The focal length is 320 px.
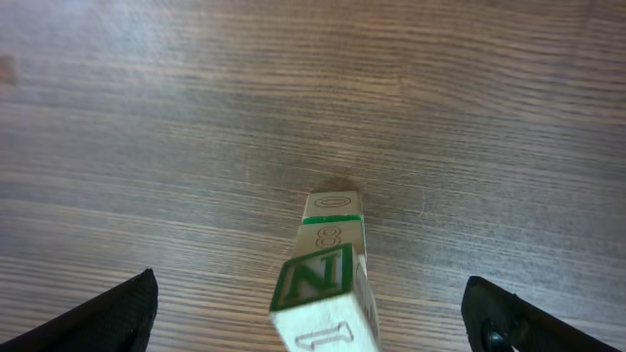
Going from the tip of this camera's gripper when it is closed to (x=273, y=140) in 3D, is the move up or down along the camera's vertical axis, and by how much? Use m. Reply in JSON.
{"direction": "up", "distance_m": 0.054}

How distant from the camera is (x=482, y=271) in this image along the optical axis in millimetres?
191

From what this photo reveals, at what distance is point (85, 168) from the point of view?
19.5 cm

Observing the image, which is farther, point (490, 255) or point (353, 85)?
point (490, 255)

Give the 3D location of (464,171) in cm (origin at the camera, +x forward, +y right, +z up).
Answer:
(17.2, 8.4, 0.2)

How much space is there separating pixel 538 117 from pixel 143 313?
0.620 feet

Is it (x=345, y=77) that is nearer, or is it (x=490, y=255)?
(x=345, y=77)

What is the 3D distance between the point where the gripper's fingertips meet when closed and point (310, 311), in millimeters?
11

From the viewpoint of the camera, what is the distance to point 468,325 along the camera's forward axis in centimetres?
9.2

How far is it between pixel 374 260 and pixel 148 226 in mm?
146

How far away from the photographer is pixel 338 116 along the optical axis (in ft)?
0.553

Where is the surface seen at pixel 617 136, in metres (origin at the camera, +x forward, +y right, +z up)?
(0.158, 0.155, 0.019)

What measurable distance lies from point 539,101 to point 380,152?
0.081 metres

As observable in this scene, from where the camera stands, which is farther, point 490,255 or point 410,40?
point 490,255

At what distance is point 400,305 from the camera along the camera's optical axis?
0.205m

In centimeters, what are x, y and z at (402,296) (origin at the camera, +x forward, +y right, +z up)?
(20.3, 5.9, -7.8)

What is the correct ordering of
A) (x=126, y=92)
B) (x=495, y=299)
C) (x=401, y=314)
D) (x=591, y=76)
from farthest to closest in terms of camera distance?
1. (x=401, y=314)
2. (x=126, y=92)
3. (x=591, y=76)
4. (x=495, y=299)

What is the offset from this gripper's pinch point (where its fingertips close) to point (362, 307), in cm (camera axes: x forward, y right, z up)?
(0.8, 1.7, -0.8)

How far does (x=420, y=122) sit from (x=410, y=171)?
2.7 centimetres

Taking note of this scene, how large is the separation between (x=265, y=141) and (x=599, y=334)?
0.786 ft

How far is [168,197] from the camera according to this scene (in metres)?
0.195

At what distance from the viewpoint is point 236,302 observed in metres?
0.218

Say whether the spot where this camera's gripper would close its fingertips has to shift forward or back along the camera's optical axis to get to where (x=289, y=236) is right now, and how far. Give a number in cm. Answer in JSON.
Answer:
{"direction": "forward", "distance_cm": 10.1}

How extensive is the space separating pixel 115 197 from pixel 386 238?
17.1 centimetres

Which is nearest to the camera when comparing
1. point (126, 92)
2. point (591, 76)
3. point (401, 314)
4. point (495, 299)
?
point (495, 299)

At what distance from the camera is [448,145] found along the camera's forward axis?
168mm

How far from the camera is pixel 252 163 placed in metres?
0.182
